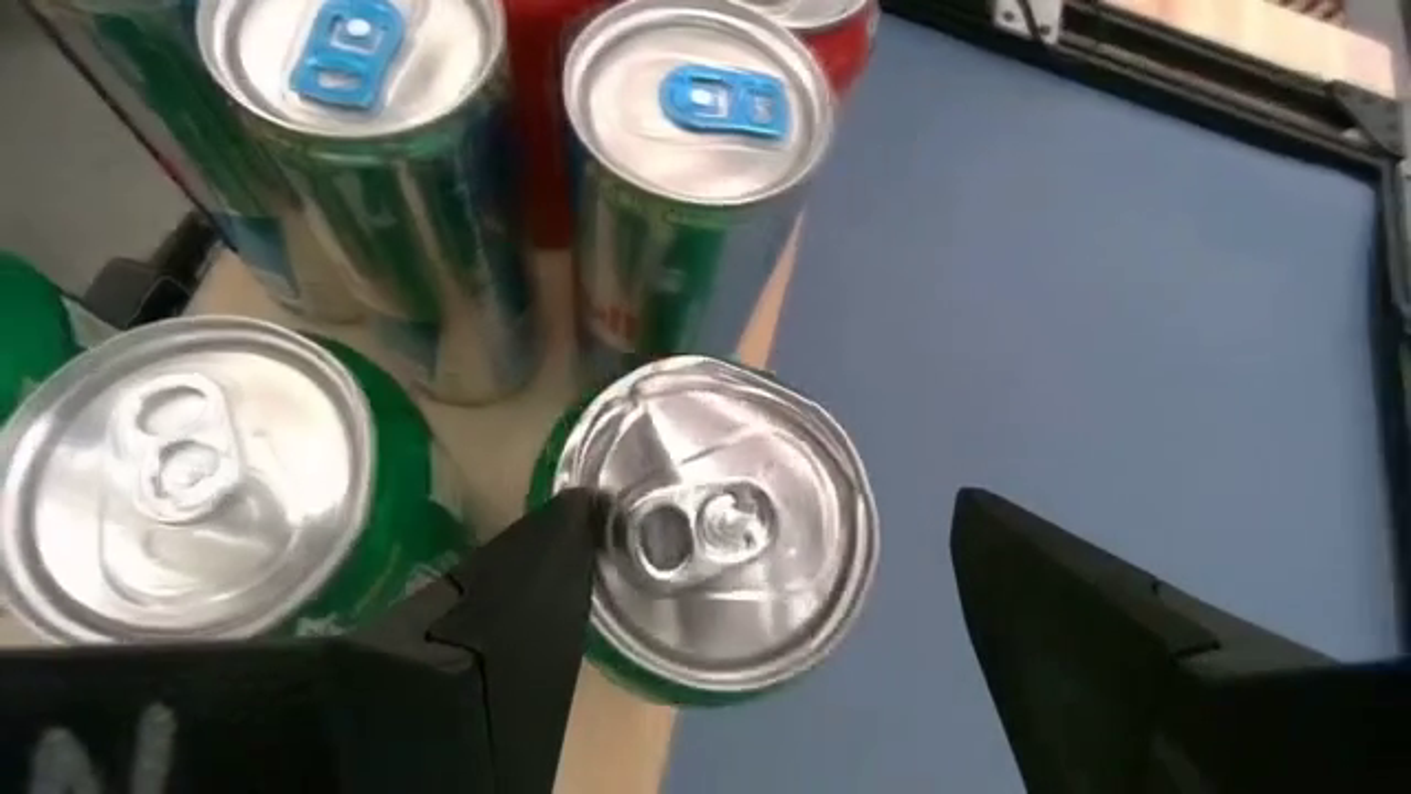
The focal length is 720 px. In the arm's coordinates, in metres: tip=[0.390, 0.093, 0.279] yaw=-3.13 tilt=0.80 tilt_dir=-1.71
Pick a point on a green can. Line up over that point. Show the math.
Green can: at (717, 530)
Going straight down, the gripper lands at: (780, 523)
Offset right in the image ≈ -0.010 m
Offset up in the image ≈ -0.003 m
Image right, in the arm's axes = (cos(yaw), sin(yaw)) = (cos(-3.13), sin(-3.13)) = (-1.000, -0.012)
Image up, in the arm's axes = (-sin(yaw), cos(yaw)) = (0.012, -1.000)
Move = offset right × image right + offset up × image up = -0.010 × (-1.000, -0.012) + (-0.003) × (0.012, -1.000) = (0.010, 0.003) m
New position = tip + move = (0.390, 0.093) + (0.010, 0.003) = (0.400, 0.096) m
Distance to move = √(0.010² + 0.003²) = 0.010 m
Lined up to begin with (within 0.02 m)? 0.010 < 0.02, so yes
